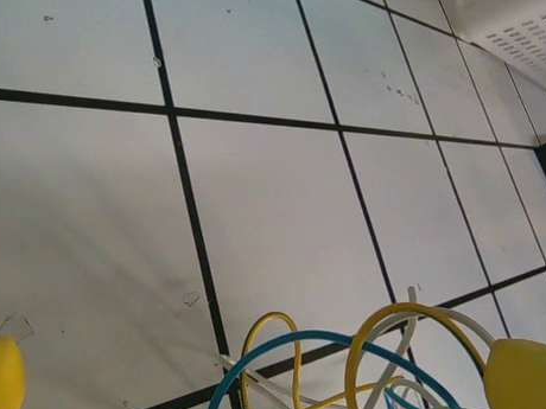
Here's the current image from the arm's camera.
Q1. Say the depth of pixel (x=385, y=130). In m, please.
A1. 0.273

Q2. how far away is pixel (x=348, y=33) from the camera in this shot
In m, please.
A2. 0.283

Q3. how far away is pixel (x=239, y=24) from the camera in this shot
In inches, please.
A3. 8.6

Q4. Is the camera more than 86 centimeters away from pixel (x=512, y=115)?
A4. nope

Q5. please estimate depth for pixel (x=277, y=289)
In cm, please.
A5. 18.0

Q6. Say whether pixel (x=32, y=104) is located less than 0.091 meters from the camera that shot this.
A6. nope

